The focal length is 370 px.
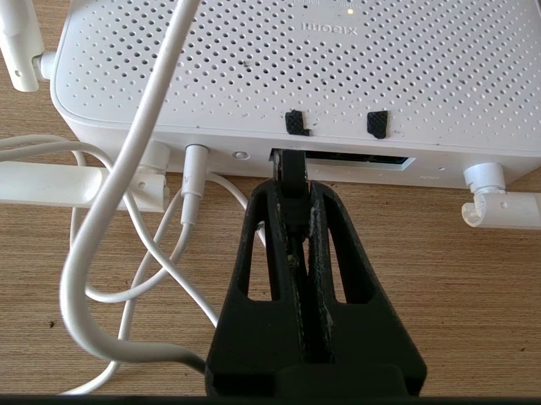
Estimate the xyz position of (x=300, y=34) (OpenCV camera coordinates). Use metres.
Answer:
(0.012, -0.070, 0.153)

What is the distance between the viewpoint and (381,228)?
16.3 centimetres

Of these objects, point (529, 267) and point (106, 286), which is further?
point (529, 267)

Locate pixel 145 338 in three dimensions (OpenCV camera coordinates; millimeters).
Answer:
(-48, 52, 134)

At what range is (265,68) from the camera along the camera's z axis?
0.145 m

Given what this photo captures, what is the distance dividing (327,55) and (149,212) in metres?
0.099

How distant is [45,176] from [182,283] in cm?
6.4

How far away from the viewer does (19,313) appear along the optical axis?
0.432 ft

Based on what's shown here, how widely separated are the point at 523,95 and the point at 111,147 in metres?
0.170

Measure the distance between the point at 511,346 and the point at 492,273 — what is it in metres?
0.030

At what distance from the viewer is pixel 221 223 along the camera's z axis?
15.6cm

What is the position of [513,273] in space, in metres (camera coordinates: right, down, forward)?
(0.107, 0.031, 0.161)

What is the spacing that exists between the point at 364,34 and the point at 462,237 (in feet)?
0.328

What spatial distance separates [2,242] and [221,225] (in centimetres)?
8.8

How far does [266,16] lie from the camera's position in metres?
0.155

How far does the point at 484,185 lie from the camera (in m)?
0.149

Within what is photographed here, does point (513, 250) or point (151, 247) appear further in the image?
point (513, 250)

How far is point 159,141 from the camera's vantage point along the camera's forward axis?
0.139 m

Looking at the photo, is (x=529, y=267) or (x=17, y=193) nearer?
(x=17, y=193)

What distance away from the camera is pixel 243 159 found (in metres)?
0.151

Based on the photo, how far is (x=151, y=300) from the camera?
14.0cm
